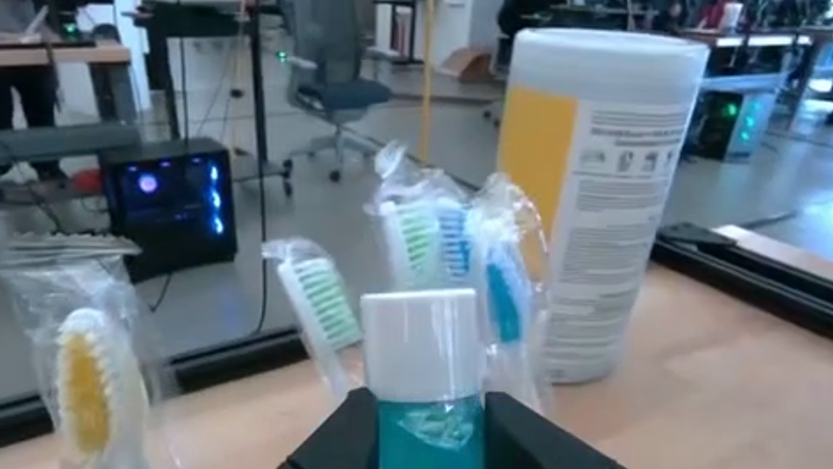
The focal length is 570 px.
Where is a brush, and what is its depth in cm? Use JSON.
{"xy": [102, 394], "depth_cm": 11.4}
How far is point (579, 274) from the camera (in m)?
0.346
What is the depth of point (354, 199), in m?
3.173
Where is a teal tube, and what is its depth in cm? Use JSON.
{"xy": [431, 432], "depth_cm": 10.1}
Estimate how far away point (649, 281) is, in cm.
53.4
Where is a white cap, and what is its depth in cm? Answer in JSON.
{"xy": [422, 350], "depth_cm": 10.1}
